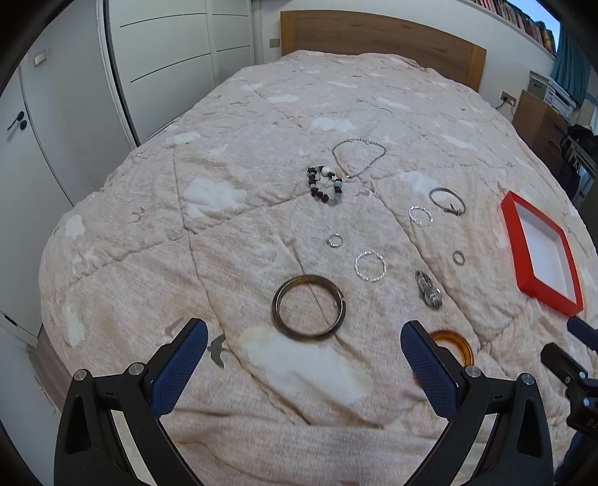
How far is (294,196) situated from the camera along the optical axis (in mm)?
317

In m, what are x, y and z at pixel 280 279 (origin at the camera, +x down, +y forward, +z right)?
(0.027, 0.255, -0.027)

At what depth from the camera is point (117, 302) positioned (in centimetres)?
21.8

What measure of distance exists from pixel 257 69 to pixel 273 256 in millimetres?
1138

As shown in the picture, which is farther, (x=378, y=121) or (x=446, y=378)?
(x=378, y=121)

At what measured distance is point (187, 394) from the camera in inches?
6.59

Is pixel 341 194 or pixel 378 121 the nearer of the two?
pixel 341 194

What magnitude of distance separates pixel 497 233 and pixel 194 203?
0.491 metres

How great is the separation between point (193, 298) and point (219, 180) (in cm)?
19.4

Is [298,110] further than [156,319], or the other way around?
[298,110]

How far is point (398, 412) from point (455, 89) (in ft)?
4.952

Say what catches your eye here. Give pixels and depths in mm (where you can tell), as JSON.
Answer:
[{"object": "metal clip", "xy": [428, 289], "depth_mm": 245}, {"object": "open red box", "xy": [523, 258]}, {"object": "dark brown bangle", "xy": [308, 307]}, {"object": "silver cuff", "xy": [447, 202], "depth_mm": 322}, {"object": "chain necklace", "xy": [358, 156]}, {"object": "amber bangle", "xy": [457, 341]}]

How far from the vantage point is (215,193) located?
12.67 inches

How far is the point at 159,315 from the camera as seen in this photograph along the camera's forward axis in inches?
8.59

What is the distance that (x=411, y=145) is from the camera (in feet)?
1.396

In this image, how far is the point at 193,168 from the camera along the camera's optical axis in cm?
35.6

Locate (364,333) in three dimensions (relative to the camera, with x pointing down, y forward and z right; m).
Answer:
(0.080, 0.221, 0.062)

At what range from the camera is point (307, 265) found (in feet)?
0.868
